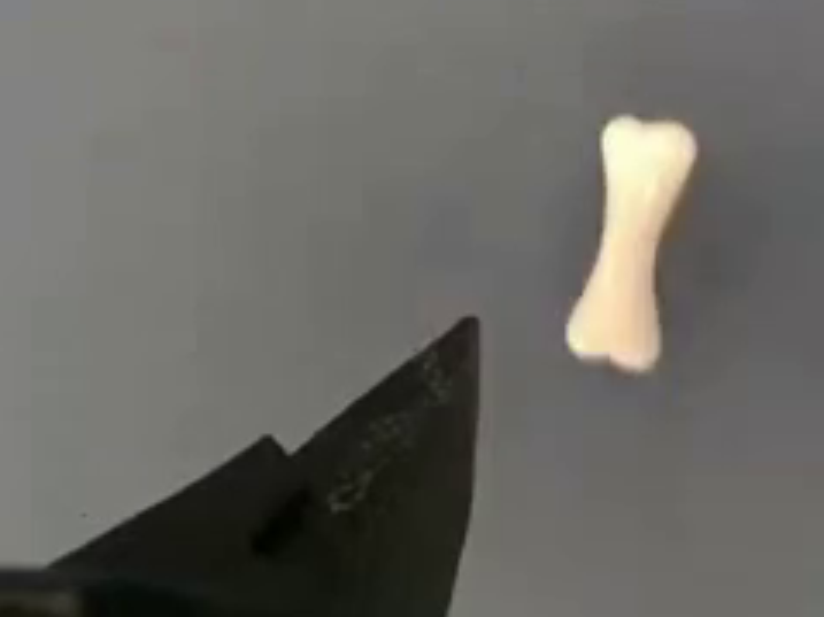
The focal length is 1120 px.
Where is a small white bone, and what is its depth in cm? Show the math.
Pixel: (629, 236)
Edge pixels: (610, 362), (653, 121)
Span in pixels = sqrt((653 - 610)^2 + (362 - 121)^2) = 245 px
True span: about 2.5 cm
Distance = focal length * true span / span in pixels = 1120 * 2.5 / 245 = 11.4 cm
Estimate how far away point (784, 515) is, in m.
0.118
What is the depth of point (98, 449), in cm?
12.2
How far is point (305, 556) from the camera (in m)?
0.060
